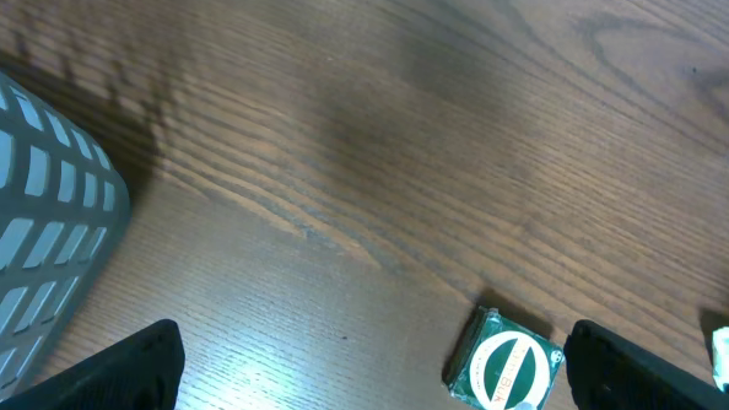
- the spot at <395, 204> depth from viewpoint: 30 centimeters
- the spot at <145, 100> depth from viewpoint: 30 centimeters
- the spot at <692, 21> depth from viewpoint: 35 centimeters
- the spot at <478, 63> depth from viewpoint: 32 centimeters
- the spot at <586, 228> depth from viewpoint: 31 centimeters
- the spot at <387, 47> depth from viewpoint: 32 centimeters
